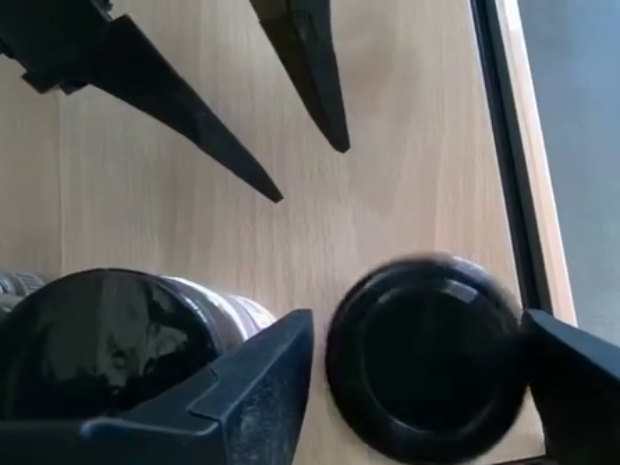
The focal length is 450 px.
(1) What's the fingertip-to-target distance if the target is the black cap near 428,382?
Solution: 18 millimeters.
